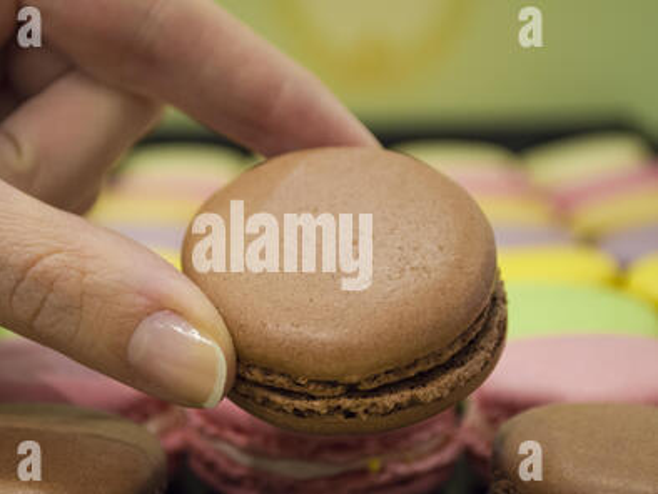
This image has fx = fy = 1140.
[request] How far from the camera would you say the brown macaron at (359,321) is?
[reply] The distance between the lens and the brown macaron at (359,321) is 157 millimetres.
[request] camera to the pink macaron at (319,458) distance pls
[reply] The image puts the pink macaron at (319,458) at a depth of 199 millimetres.
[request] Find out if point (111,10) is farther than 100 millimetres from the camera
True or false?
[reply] True.
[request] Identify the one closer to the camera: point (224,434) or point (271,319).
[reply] In this photo, of point (224,434) and point (271,319), the one closer to the camera is point (271,319).
